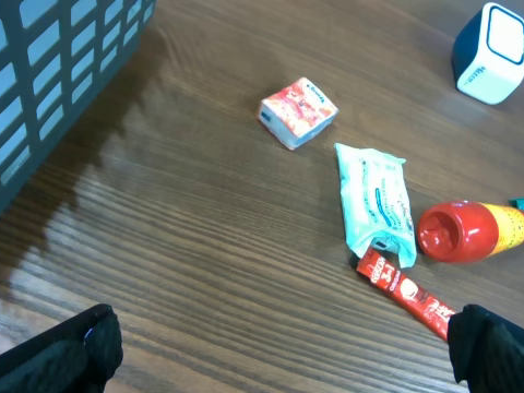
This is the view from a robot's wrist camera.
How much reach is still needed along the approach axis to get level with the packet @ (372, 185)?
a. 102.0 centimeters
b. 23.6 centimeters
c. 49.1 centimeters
b
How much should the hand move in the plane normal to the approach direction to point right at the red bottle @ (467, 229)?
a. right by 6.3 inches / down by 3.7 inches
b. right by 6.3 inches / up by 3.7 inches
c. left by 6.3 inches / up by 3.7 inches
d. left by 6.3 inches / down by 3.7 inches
a
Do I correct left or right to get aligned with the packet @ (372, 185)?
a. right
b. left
a
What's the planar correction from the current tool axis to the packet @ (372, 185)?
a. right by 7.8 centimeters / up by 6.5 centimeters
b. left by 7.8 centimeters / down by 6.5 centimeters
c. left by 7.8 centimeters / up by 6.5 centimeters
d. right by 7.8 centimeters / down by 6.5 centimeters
d
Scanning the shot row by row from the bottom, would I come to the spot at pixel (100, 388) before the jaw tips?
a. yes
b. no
a
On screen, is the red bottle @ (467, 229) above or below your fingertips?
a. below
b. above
b
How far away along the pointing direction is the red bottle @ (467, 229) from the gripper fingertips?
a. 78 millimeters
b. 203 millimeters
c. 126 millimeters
b
